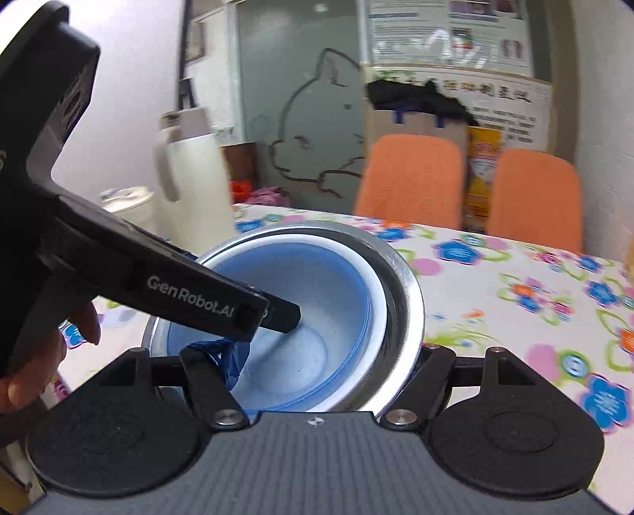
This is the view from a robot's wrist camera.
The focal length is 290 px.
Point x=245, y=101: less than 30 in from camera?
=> no
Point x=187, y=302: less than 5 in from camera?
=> yes
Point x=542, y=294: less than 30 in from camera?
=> yes
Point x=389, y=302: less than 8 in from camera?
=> yes
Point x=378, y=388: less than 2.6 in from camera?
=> no
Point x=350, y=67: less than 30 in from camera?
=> no
